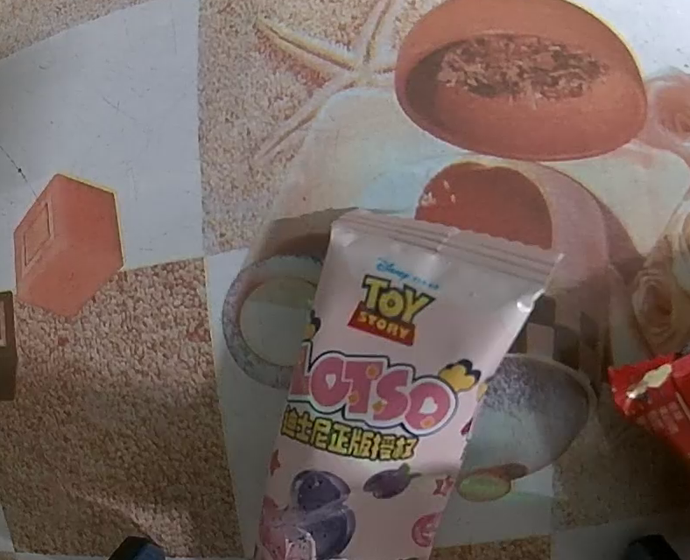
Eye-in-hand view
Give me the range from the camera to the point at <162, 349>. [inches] I'd say 4.0 inches.
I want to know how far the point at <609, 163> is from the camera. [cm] Estimated at 9.9 centimeters.
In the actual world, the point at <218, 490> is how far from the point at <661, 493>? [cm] I'd say 9.6 centimeters.
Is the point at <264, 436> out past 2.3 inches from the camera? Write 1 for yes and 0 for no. 1
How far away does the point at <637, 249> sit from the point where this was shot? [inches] The point at <637, 249> sits about 3.8 inches away.
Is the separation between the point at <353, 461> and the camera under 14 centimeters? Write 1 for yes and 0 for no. 1
